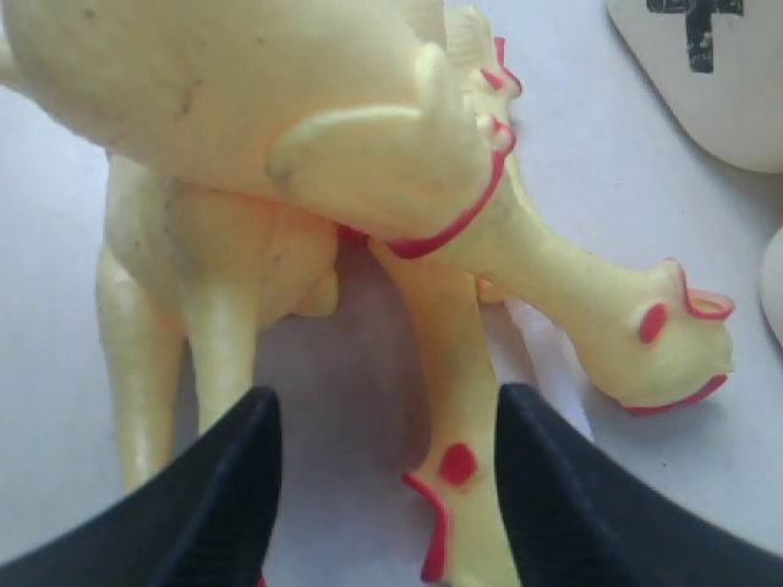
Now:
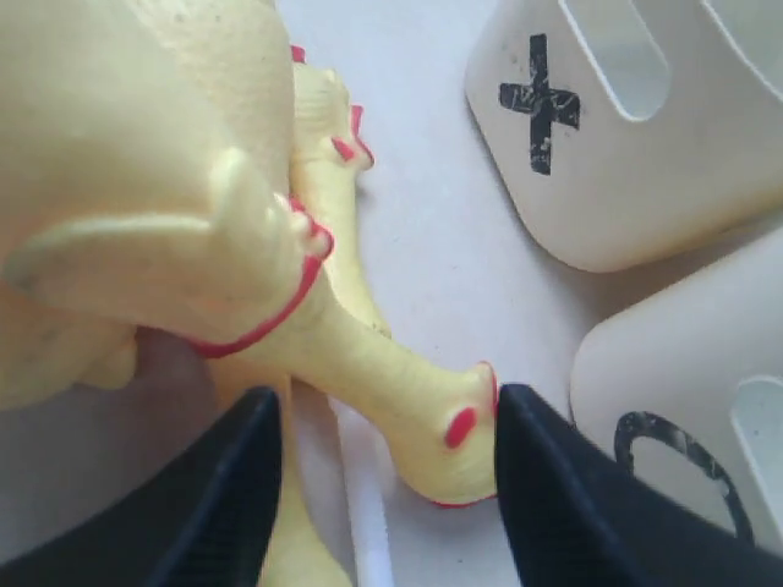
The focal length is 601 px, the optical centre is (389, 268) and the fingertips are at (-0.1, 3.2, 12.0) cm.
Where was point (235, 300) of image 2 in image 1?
[441, 187]
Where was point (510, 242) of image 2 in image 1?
[674, 152]
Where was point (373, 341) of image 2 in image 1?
[556, 240]
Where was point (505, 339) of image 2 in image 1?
[682, 247]
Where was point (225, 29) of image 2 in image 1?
out of view
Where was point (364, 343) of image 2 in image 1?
[548, 240]
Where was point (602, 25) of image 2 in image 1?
out of view
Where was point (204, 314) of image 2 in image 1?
[416, 204]
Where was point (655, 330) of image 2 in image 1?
out of view
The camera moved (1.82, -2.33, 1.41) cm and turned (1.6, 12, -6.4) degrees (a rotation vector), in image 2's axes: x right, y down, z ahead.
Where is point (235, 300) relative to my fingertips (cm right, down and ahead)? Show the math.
Match in image 1: (441, 187)
Lens distortion: small
Corrected for the turn = (441, 187) rotated by (-1.6, -12, 6.4) degrees = (323, 203)
Disparity in y = 203 - 300 = -97 px
Pixels from centre = 203 - 268 = -65 px
Depth = (focal length * move down - pixels from centre * move ahead) / disparity = (601 * (-2.33) - (-65) * 1.41) / (-97) = (-1400.33 - (-91.65)) / (-97) = -1308.68 / (-97) = 13.5 cm
Right of the camera = (x - centre x) * depth / focal length = (235 - 389) * 13.5 / 601 = -3.5 cm
Down from the camera = (y - centre y) * depth / focal length = (300 - 268) * 13.5 / 601 = 0.7 cm
From the fingertips = (right, down, depth) - fingertips = (-3.5, 0.7, 13.5) - (-0.1, 3.2, 12.0) = (-3.4, -2.5, 1.5) cm
Between the fingers? no
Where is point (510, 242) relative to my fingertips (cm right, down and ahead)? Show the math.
Match in image 1: (674, 152)
Lens distortion: small
Corrected for the turn = (674, 152) rotated by (-1.6, -12, 6.4) degrees = (540, 200)
Disparity in y = 200 - 242 = -42 px
Pixels from centre = 200 - 268 = -68 px
Depth = (focal length * move down - pixels from centre * move ahead) / disparity = (601 * (-2.33) - (-68) * 1.41) / (-42) = (-1400.33 - (-95.88)) / (-42) = -1304.45 / (-42) = 31.1 cm
Right of the camera = (x - centre x) * depth / focal length = (510 - 389) * 31.1 / 601 = 6.3 cm
Down from the camera = (y - centre y) * depth / focal length = (242 - 268) * 31.1 / 601 = -1.3 cm
From the fingertips = (right, down, depth) - fingertips = (6.3, -1.3, 31.1) - (-0.1, 3.2, 12.0) = (6.4, -4.5, 19.1) cm
Between the fingers? no
